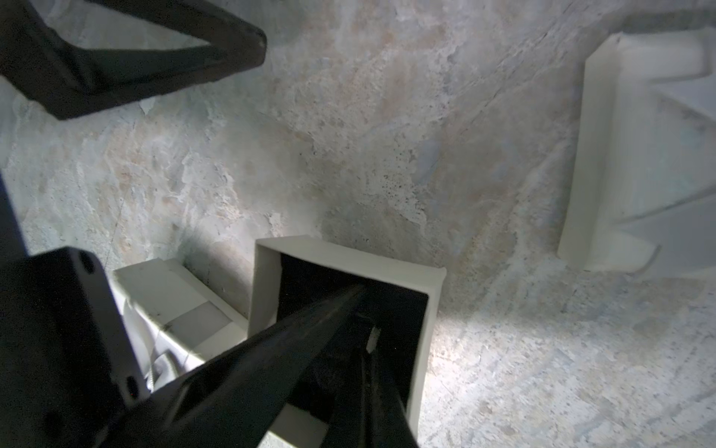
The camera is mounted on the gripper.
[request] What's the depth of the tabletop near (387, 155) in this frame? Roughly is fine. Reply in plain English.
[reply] The tabletop near (387, 155) sits 12 cm from the camera.
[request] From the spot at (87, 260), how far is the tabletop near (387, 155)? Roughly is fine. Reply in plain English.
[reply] The distance separating the spot at (87, 260) and the tabletop near (387, 155) is roughly 12 cm.
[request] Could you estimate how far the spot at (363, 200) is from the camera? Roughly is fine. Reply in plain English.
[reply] The z-distance from the camera to the spot at (363, 200) is 13 cm.
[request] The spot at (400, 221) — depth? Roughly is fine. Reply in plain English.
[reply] In camera coordinates, the spot at (400, 221) has a depth of 12 cm.
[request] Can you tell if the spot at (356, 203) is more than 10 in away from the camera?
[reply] No.
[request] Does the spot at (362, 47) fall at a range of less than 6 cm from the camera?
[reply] No.
